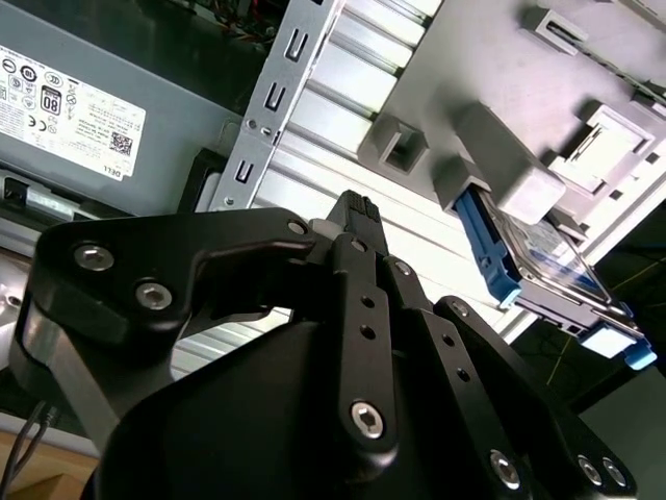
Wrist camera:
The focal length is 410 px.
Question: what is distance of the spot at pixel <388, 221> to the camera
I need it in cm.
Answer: About 40.0 centimeters from the camera.

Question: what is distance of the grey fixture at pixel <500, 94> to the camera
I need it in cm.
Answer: About 32.4 centimeters from the camera.

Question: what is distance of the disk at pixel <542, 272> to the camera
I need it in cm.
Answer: About 25.2 centimeters from the camera.

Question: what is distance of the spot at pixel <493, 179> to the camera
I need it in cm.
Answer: About 24.3 centimeters from the camera.

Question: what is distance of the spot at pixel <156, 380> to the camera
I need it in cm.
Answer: About 7.0 centimeters from the camera.

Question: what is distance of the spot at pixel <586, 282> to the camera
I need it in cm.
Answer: About 27.6 centimeters from the camera.

